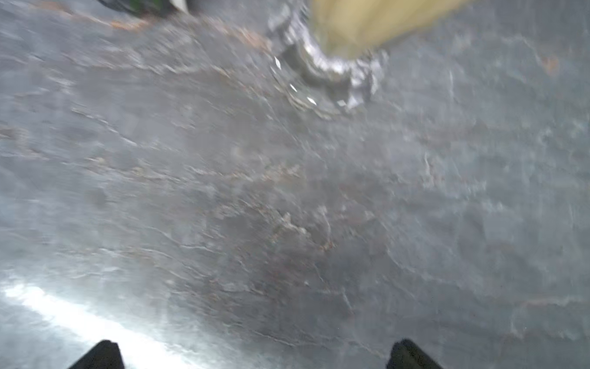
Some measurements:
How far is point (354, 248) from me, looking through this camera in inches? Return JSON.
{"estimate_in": 8.1}
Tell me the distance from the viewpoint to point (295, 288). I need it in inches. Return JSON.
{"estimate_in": 7.5}
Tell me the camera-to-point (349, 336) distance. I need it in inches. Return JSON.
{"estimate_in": 7.7}
